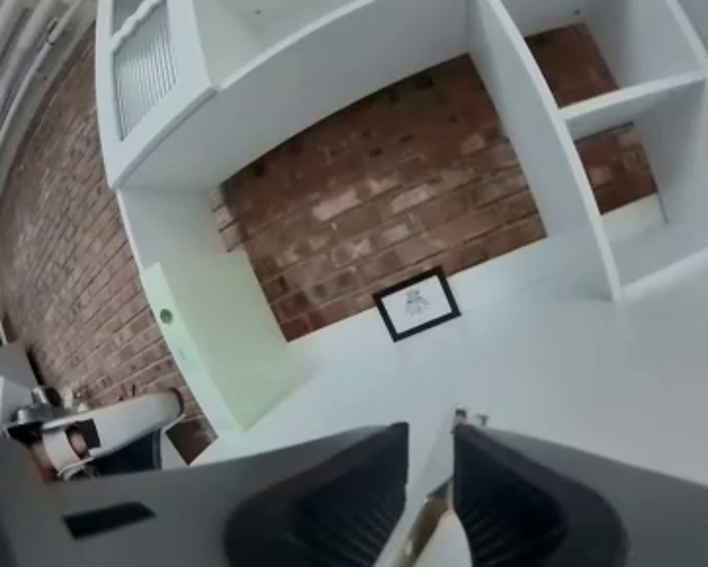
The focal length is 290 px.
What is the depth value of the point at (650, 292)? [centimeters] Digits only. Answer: 25.4
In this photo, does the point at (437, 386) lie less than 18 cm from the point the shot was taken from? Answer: nope
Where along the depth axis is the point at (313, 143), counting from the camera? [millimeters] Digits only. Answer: 701
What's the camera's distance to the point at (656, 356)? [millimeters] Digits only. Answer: 170
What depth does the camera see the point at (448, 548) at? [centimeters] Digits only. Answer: 14.1
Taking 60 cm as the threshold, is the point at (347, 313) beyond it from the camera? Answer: yep
